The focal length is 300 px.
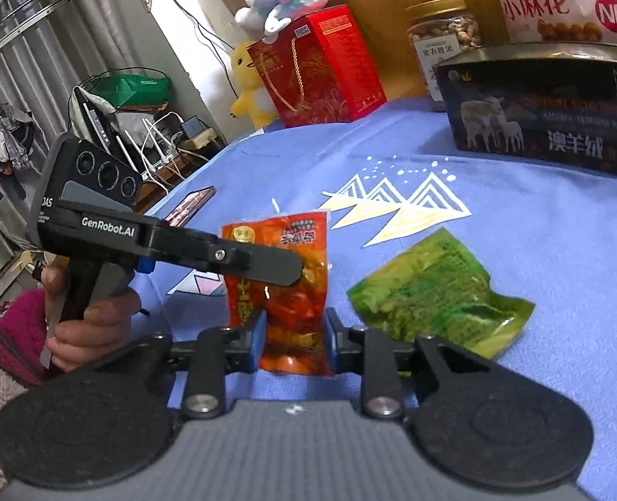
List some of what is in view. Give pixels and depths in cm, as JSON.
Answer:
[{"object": "red gift carton", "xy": [321, 64], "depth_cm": 42.4}]

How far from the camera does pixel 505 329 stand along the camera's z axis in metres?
0.11

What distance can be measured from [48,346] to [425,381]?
0.23 metres

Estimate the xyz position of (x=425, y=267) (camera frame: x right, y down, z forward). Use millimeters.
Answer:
(64, 9, 161)

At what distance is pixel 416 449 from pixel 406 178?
0.24m

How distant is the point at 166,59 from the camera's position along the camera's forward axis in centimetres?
74.0

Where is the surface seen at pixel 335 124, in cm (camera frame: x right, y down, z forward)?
(4.6, -20.5, 47.3)

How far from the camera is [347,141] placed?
379mm

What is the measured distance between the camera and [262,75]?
54.2 centimetres

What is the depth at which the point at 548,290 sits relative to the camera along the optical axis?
0.384ft

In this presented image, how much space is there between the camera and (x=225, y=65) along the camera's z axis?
2.542 ft

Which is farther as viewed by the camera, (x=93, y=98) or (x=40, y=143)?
(x=40, y=143)

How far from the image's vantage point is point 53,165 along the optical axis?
15.3 cm

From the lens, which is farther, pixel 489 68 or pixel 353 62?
pixel 353 62

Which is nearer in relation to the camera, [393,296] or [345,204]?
[393,296]

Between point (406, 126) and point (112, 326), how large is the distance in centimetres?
37.3

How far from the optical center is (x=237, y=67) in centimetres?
57.8

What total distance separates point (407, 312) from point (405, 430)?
9.3 cm
